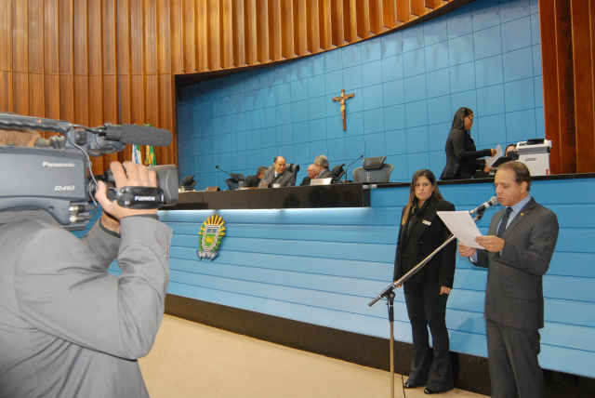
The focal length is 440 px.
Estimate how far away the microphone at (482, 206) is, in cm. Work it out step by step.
Edges: (469, 212), (498, 199)
Actual size across the line of sight ~ 13.7 cm
Size in the image = sqrt((498 - 469)**2 + (212 - 199)**2) = 32 px
Distance = focal length * actual size / size in the image = 440 * 13.7 / 32 = 188.4 cm
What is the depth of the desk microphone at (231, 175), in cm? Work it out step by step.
Edges: (215, 167), (244, 177)
Actual size across the line of sight ~ 41.7 cm
Size in the image = sqrt((244 - 215)**2 + (177 - 167)**2) = 31 px
Distance = focal length * actual size / size in the image = 440 * 41.7 / 31 = 591.9 cm
